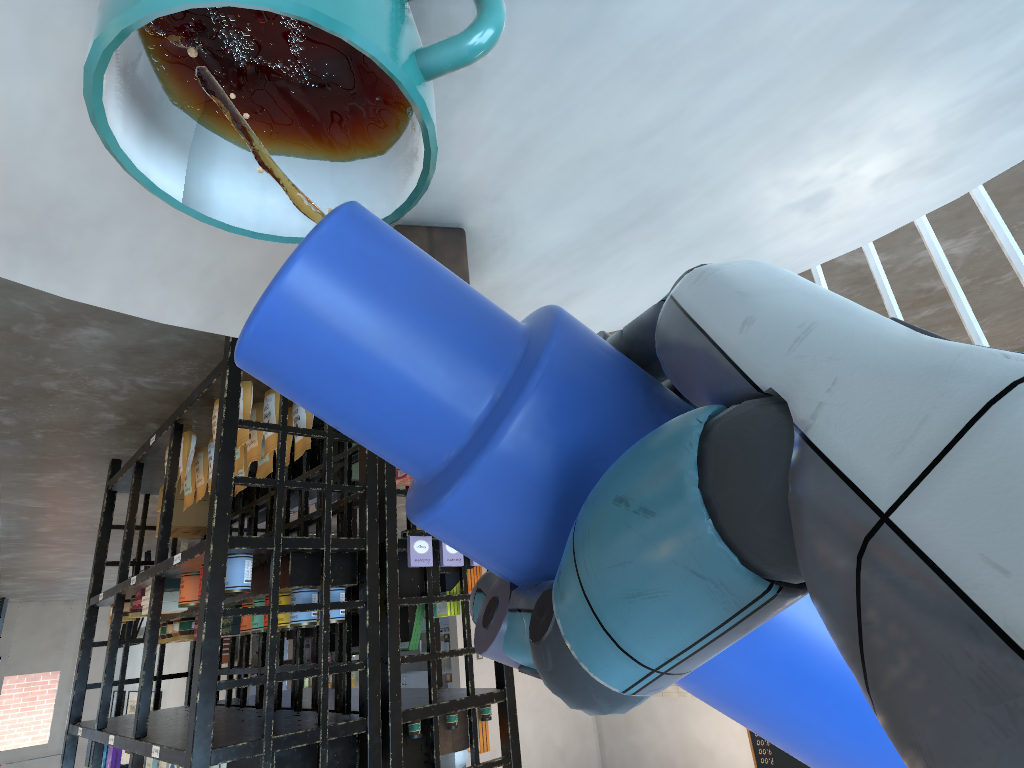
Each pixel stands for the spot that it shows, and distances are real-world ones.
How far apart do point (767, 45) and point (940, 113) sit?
0.367ft

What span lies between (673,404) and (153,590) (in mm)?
2211

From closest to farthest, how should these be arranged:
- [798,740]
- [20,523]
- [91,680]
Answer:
[798,740]
[20,523]
[91,680]

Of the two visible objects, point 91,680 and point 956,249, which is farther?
point 91,680

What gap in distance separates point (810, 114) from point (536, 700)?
7.816 metres

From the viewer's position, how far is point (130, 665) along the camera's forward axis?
7657 mm

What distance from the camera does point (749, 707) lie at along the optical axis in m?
0.171

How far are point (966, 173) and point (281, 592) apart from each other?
192.4cm

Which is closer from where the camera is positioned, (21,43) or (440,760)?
(21,43)

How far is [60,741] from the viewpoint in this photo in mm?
7855

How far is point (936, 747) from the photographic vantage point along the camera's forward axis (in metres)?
0.064

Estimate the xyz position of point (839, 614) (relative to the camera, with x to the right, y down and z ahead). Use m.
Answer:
(0.042, 0.030, 0.076)

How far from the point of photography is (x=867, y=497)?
2.86 inches

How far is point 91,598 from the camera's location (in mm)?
2637

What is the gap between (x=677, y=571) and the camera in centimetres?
9.6

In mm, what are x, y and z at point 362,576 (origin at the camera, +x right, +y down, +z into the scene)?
(-464, 597, 1818)

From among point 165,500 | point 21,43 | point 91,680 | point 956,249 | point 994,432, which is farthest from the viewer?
point 91,680

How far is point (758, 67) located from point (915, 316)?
99.36 inches

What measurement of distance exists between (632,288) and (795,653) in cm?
28.2

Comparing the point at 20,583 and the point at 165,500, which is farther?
the point at 20,583

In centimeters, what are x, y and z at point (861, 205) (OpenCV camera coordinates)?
(20.5, -10.4, 34.3)

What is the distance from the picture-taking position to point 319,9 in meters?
0.134

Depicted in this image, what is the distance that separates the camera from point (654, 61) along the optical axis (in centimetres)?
23.9
